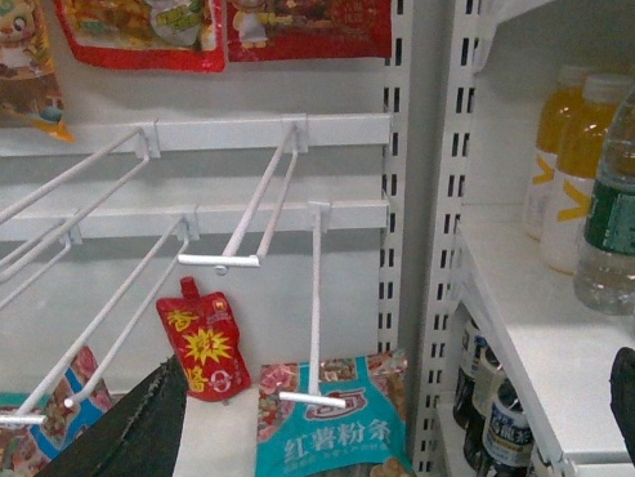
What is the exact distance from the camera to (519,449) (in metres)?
0.518

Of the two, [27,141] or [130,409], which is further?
[27,141]

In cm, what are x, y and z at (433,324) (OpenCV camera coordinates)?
(15.8, 11.7, 69.8)

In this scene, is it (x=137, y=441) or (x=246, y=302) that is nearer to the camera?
(x=137, y=441)

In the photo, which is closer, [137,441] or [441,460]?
[137,441]

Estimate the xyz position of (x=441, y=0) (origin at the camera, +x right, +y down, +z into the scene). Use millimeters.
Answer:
(127, -244, 537)

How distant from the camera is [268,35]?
0.481 metres

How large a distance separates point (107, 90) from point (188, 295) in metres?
0.253

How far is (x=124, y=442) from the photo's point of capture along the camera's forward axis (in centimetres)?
7.6

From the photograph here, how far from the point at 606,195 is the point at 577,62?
0.200 meters

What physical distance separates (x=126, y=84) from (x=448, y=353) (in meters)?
0.520

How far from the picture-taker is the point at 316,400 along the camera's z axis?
0.924ft

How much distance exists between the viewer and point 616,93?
426 millimetres

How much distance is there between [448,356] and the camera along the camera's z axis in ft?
2.352

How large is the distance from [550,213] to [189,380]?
49.2 centimetres

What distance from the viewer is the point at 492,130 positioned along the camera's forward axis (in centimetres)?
57.2

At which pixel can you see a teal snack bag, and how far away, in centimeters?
[338,473], 53.5 centimeters

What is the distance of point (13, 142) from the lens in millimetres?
549
